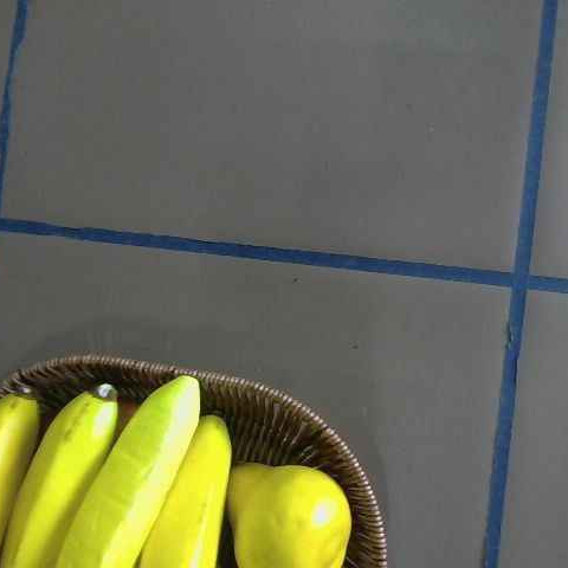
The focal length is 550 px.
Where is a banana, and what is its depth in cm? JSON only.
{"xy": [69, 458], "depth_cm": 31.3}
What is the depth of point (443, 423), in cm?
38.4
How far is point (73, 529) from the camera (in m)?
0.296
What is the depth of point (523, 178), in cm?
38.4
